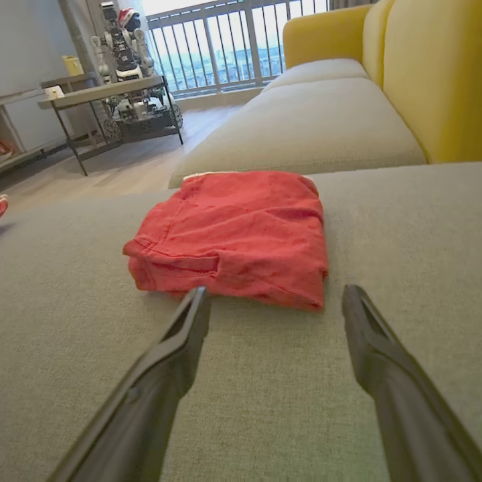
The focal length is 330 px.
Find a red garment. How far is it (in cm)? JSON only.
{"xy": [230, 238], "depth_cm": 25.6}
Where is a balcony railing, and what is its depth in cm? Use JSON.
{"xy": [215, 39], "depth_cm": 361.1}
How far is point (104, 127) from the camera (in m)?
2.747
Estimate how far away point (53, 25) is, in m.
2.899
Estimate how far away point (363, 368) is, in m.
0.088
